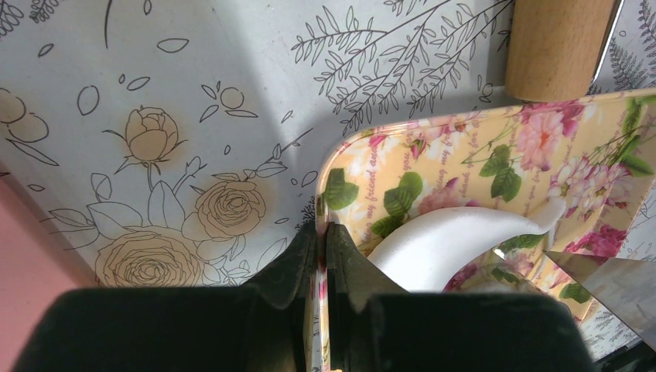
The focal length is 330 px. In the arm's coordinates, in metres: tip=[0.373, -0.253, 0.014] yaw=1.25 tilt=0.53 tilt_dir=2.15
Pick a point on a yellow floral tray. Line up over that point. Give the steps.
Yellow floral tray: pixel (500, 158)
Going straight down, the gripper lands at: (323, 228)
Offset right in the picture ≈ 0.093 m
Offset up in the picture ≈ 0.022 m
Picture right, in the arm's axes = (cos(yaw), sin(yaw)) = (cos(1.25), sin(1.25)) = (0.315, 0.949)
Picture up, in the arm's axes = (-sin(yaw), cos(yaw)) = (-0.949, 0.315)
Move = offset right · picture right + offset up · picture up = 0.093 · (0.315, 0.949) + 0.022 · (-0.949, 0.315) = (0.008, 0.095) m
New position = tip + move = (0.373, -0.253) + (0.008, 0.095) = (0.381, -0.158) m
Distance to move = √(0.008² + 0.095²) = 0.095 m
Already lined up (within 0.02 m)? 0.095 ≥ 0.02, so no
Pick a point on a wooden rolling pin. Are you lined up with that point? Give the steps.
Wooden rolling pin: pixel (561, 27)
Going straight down, the gripper lands at: (323, 228)
Offset right in the picture ≈ 0.081 m
Offset up in the picture ≈ 0.083 m
Picture right, in the arm's axes = (cos(yaw), sin(yaw)) = (cos(1.25), sin(1.25)) = (0.315, 0.949)
Picture up, in the arm's axes = (-sin(yaw), cos(yaw)) = (-0.949, 0.315)
Move = offset right · picture right + offset up · picture up = 0.081 · (0.315, 0.949) + 0.083 · (-0.949, 0.315) = (-0.053, 0.103) m
New position = tip + move = (0.373, -0.253) + (-0.053, 0.103) = (0.320, -0.150) m
Distance to move = √((-0.053)² + 0.103²) = 0.116 m
Lined up (within 0.02 m)? 0.116 ≥ 0.02, so no
